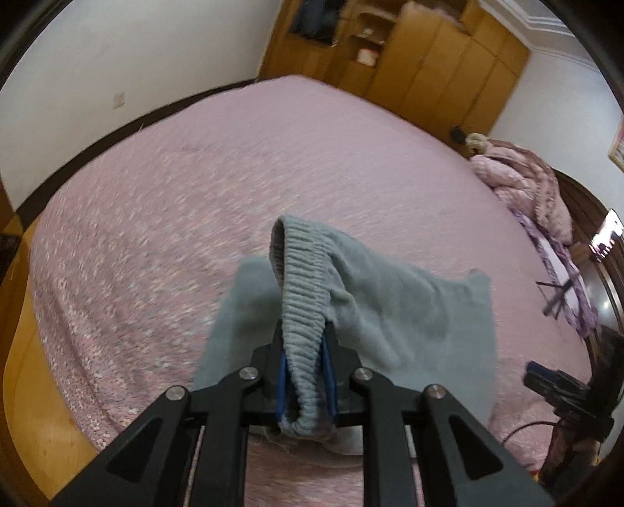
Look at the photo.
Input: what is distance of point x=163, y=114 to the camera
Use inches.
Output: 49.3 in
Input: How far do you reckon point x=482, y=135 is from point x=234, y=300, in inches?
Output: 94.9 in
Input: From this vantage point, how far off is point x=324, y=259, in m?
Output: 0.129 m
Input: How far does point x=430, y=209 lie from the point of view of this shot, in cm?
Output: 39.6 cm
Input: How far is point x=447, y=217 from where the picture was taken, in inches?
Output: 16.1 in
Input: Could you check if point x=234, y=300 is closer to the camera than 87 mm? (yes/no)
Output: no
